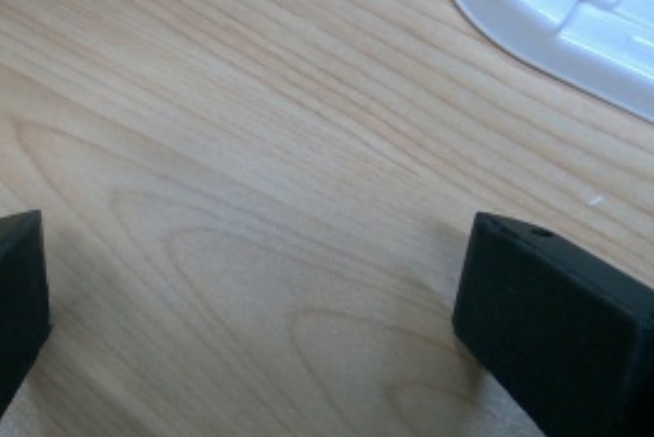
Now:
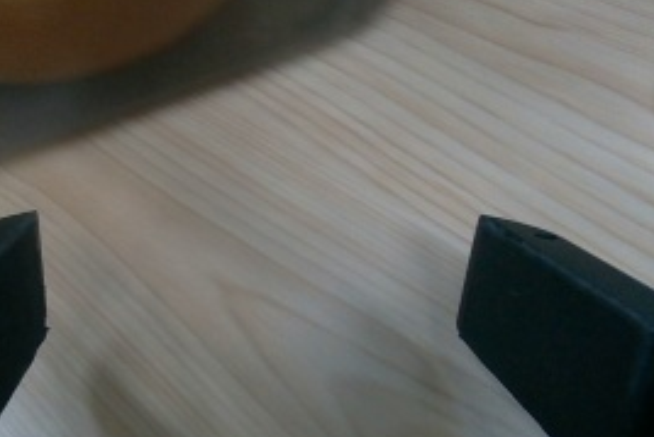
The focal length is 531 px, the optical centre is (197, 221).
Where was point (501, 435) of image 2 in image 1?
[256, 224]
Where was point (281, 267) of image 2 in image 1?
[74, 102]
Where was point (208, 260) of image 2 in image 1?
[4, 100]
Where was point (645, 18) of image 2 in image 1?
out of view
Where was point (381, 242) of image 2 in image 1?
[170, 77]
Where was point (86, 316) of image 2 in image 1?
out of view
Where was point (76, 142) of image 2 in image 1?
out of view
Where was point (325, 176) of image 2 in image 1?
[124, 24]
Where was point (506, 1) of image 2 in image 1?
out of view
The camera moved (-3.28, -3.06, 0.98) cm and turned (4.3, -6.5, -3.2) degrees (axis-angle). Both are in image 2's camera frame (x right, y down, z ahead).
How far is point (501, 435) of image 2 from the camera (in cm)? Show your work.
In image 1: (256, 224)
Lens distortion: small
With the camera's turn undone = (256, 224) rotated by (-4.3, 6.5, 3.2) degrees = (317, 269)
Parallax in x = 317 - 501 = -184 px
Pixels from centre = 317 - 197 = 120 px
Depth = (focal length * move right - pixels from centre * move ahead) / parallax = (531 * (-3.28) - 120 * 0.98) / (-184) = (-1741.68 - 117.6) / (-184) = -1859.28 / (-184) = 10.1 cm
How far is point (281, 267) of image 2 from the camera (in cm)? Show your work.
In image 1: (74, 102)
Lens distortion: small
With the camera's turn undone = (74, 102) rotated by (-4.3, 6.5, 3.2) degrees = (143, 140)
Parallax in x = 143 - 281 = -138 px
Pixels from centre = 143 - 197 = -54 px
Depth = (focal length * move right - pixels from centre * move ahead) / parallax = (531 * (-3.28) - (-54) * 0.98) / (-138) = (-1741.68 - (-52.92)) / (-138) = -1688.76 / (-138) = 12.2 cm
